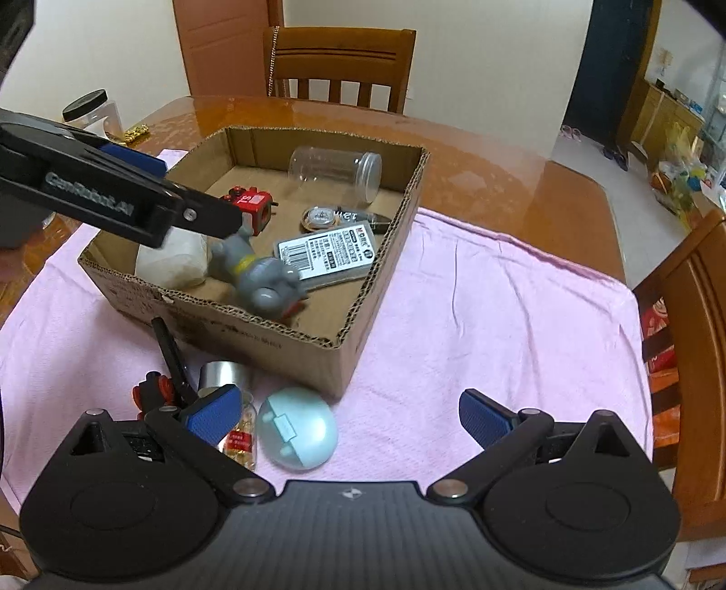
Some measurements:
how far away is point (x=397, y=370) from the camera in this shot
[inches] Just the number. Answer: 10
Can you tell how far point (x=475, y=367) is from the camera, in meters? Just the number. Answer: 0.25
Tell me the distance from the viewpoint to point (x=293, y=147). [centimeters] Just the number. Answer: 36
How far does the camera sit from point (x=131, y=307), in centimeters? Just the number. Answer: 25
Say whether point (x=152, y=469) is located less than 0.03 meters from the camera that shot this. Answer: No.
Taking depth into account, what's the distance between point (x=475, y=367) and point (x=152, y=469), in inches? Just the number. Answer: 9
